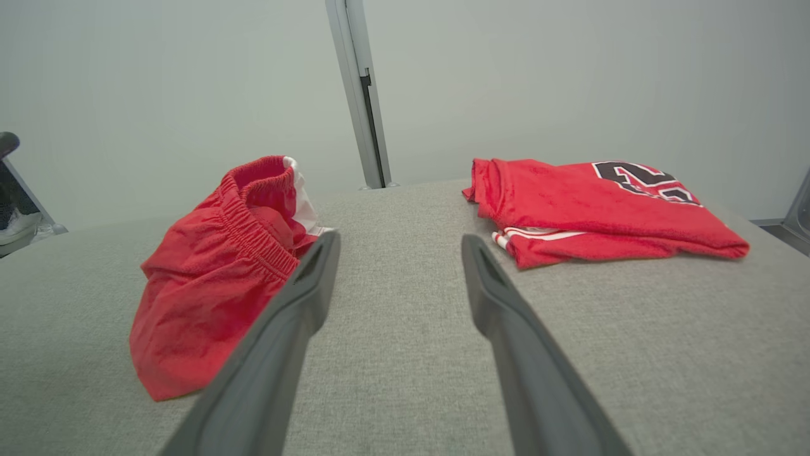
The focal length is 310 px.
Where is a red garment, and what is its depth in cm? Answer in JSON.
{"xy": [605, 209], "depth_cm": 27.3}
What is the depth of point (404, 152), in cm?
70.6
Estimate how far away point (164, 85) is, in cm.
65.2
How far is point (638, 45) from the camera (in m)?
0.562
